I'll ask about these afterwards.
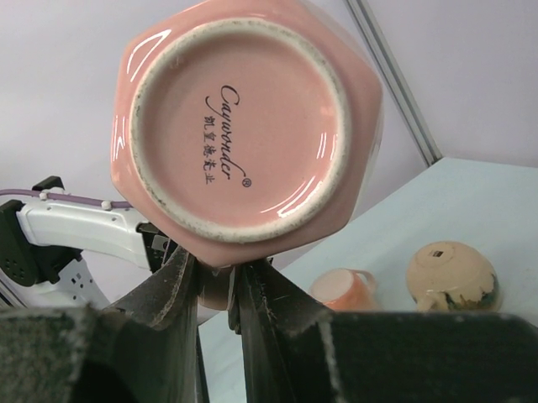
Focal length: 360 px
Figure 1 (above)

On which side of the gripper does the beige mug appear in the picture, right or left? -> right
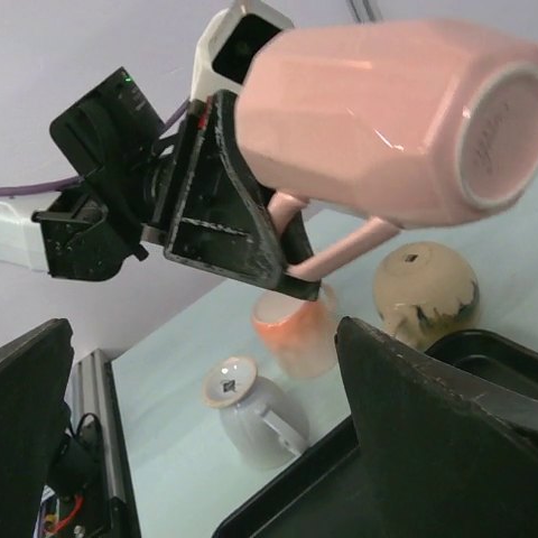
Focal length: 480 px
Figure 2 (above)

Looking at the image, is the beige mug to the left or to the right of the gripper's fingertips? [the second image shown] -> right
